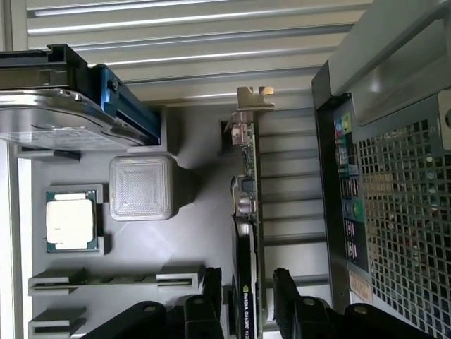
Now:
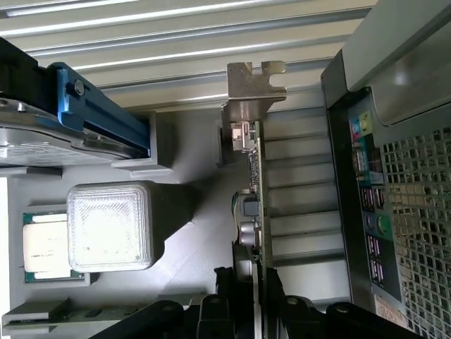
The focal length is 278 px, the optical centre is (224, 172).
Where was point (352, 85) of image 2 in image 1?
[335, 91]
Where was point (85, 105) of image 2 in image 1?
[118, 98]
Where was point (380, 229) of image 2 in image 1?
[355, 213]
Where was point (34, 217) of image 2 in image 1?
[55, 196]
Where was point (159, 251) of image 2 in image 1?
[176, 210]
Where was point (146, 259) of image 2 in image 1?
[167, 211]
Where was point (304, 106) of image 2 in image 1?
[295, 106]
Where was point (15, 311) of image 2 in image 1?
[39, 275]
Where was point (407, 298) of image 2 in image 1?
[373, 269]
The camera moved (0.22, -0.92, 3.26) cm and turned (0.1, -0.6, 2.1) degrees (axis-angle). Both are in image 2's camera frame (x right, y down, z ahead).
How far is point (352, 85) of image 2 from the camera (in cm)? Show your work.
In image 1: (335, 91)
Lens distortion: small
Corrected for the turn = (335, 91) rotated by (-0.1, 0.6, -2.1) degrees = (335, 87)
Shift in x = 335 − 352 = -17 px
Pixels from centre = 335 − 224 = 111 px
Depth = (focal length × move right − pixels from centre × move ahead) ÷ shift = (278 × 0.22 − 111 × 3.26) ÷ (-17) = (61.16 − 361.86) ÷ (-17) = -300.7 ÷ (-17) = 17.7 cm
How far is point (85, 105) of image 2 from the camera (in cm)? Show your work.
In image 1: (118, 98)
Lens distortion: small
Corrected for the turn = (118, 98) rotated by (-0.1, 0.6, -2.1) degrees = (119, 103)
Shift in x = 119 − 85 = 34 px
Pixels from centre = 119 − 224 = -105 px
Depth = (focal length × move right − pixels from centre × move ahead) ÷ shift = (278 × 0.22 − (-105) × 3.26) ÷ 34 = (61.16 − (-342.3)) ÷ 34 = 403.46 ÷ 34 = 11.9 cm
